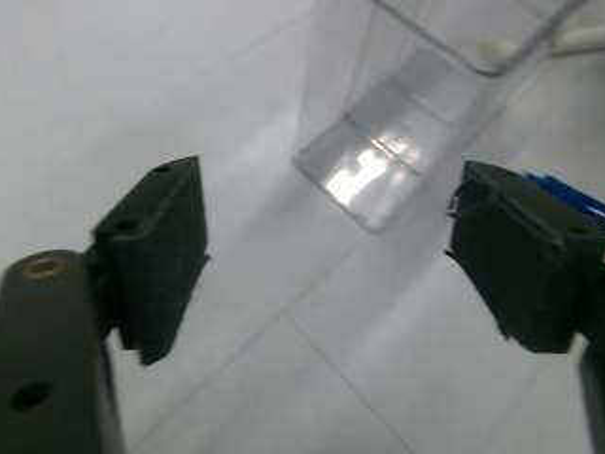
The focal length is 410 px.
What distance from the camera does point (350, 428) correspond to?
0.516 ft

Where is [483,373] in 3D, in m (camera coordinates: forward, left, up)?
(0.172, -0.076, -0.062)

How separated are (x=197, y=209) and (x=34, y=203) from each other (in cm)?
12.0

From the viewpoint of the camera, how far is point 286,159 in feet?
0.674

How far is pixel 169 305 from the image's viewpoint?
8.5 cm

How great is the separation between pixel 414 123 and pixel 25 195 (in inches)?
7.67

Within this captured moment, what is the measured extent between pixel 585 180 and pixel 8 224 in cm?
28.6

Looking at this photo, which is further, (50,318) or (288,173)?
(288,173)

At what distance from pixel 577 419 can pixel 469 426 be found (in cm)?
4.8

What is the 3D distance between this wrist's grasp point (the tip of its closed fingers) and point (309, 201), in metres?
0.090

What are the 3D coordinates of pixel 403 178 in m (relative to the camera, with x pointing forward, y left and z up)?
(0.209, -0.051, 0.025)

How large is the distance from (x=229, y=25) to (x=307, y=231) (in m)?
0.137

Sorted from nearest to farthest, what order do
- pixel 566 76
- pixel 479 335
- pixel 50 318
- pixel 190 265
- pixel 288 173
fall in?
pixel 50 318 < pixel 190 265 < pixel 479 335 < pixel 288 173 < pixel 566 76

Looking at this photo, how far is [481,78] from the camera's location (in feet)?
0.343

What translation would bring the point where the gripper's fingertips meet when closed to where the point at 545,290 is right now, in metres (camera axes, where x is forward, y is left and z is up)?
(-0.029, -0.042, -0.017)

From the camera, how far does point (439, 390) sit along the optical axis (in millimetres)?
167

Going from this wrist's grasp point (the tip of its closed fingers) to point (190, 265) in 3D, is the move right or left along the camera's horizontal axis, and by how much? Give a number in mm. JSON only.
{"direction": "left", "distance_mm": 31}

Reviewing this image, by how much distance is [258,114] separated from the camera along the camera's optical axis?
8.47 inches

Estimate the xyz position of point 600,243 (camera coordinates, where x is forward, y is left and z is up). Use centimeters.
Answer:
(7.4, -5.4, -0.3)

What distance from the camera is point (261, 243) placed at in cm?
18.5

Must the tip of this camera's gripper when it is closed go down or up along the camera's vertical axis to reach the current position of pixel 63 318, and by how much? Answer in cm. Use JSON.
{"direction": "down", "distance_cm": 1.9}

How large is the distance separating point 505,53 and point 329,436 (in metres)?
0.235

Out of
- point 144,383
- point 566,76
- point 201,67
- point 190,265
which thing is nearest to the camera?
point 190,265

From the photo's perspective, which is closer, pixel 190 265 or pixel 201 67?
pixel 190 265

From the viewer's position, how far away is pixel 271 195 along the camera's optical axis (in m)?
0.196

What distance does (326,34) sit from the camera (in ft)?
0.434
